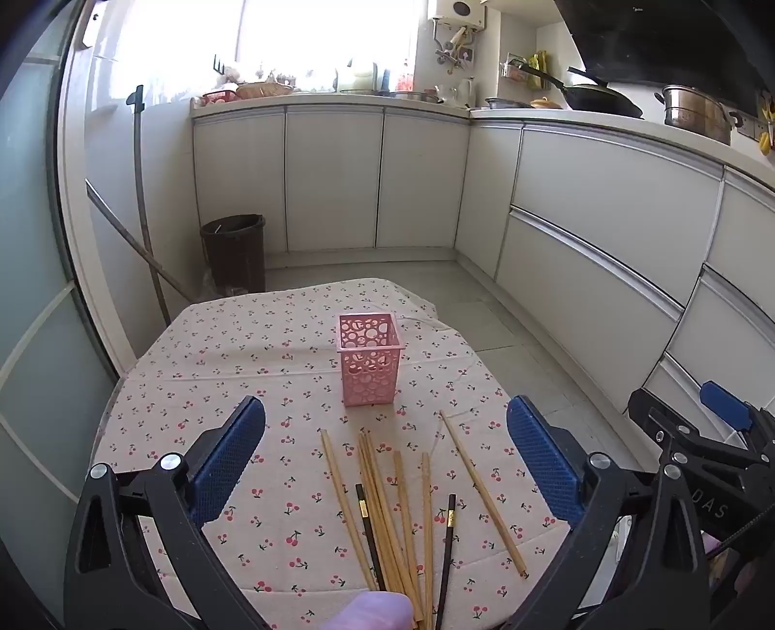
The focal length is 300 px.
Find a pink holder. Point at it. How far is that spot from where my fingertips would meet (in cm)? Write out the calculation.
Where the fingertips would meet: at (386, 394), depth ≈ 13.1 cm
Pink holder: at (370, 359), depth ≈ 34.2 cm
Ahead = object depth − fingertip depth = 34.2 − 13.1 = 21.1 cm
Right of the fingertips ≈ -1.9 cm
Down from the fingertips ≈ 1.4 cm
Straight-line distance = √(ahead² + right² + down²) = √(21.1² + (-1.9)² + 1.4²) = 21.2 cm
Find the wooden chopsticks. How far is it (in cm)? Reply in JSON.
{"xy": [383, 509], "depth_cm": 26.0}
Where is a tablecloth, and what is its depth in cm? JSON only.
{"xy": [232, 359], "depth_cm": 43.1}
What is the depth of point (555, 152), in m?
0.702
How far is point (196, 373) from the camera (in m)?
0.396
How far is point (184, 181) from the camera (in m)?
0.866
